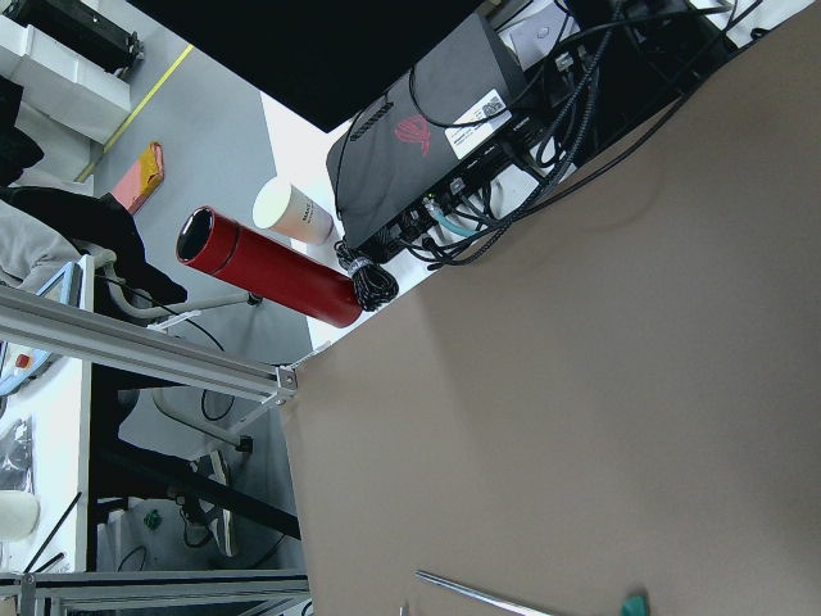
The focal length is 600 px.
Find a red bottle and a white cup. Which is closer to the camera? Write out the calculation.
Red bottle: pixel (271, 268), depth ≈ 65.0 cm
White cup: pixel (293, 212), depth ≈ 78.0 cm
Compare the depths: 65.0 < 78.0
Closer to the camera: red bottle
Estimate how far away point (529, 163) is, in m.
0.637
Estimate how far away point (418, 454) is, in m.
0.542
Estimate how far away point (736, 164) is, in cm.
44.6
